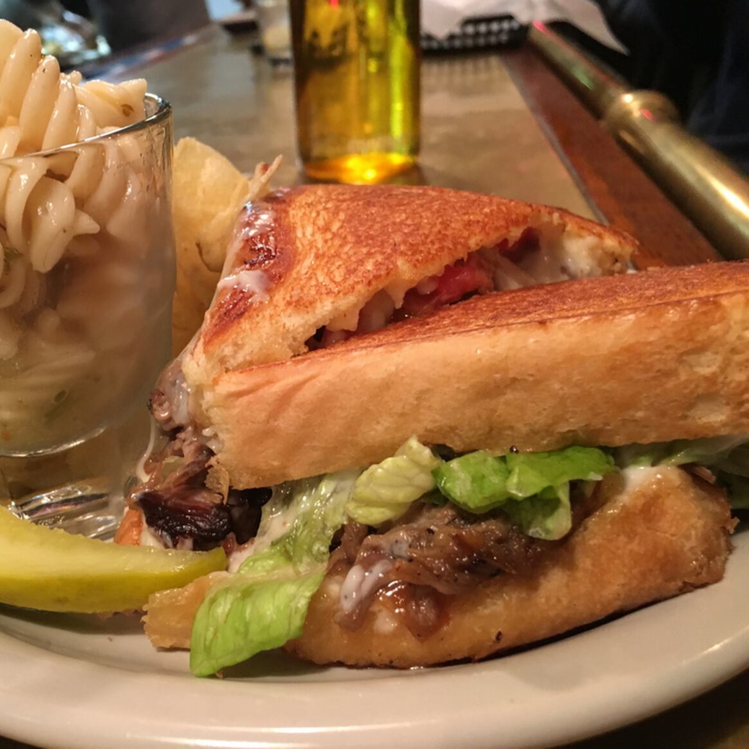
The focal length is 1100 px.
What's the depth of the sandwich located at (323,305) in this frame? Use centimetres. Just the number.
24
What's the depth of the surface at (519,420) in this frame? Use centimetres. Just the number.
21
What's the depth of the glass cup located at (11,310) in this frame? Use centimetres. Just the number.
24
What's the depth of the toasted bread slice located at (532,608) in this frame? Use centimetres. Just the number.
21
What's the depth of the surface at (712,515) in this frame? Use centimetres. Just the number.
21
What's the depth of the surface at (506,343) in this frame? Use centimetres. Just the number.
21
